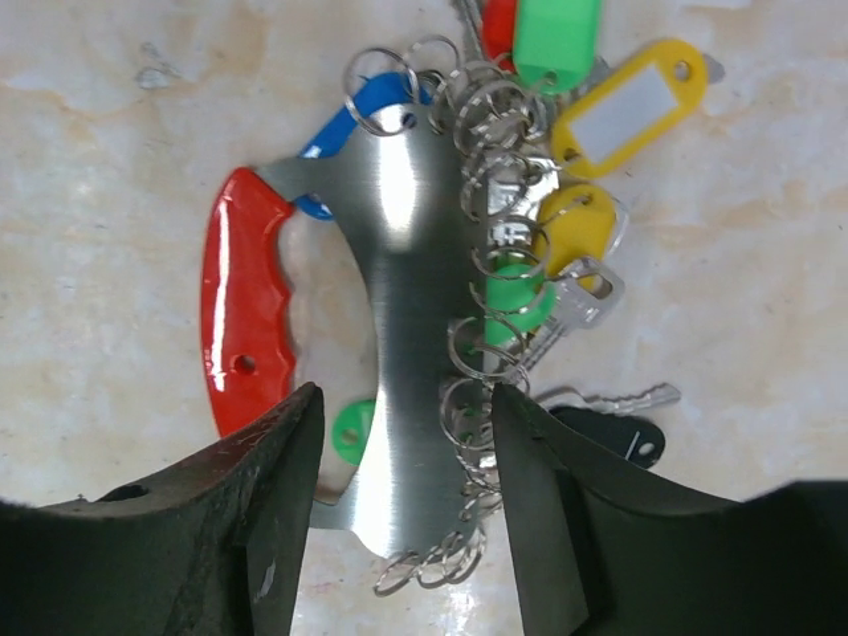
**Question:** How far sideways must you move the gripper to be aligned with the green tag at pixel (x=554, y=29)? No need to be exact. Spell it out.
**Answer:** Four centimetres to the right.

**Question:** distance from fingertips to the blue tag at pixel (x=387, y=89)? No need to be exact. Spell it out.
**Answer:** Nine centimetres.

**Question:** How much reach is still needed along the approach axis to get level with the green tag at pixel (x=554, y=29)? No need to be exact. Spell it out.
**Answer:** Seven centimetres.

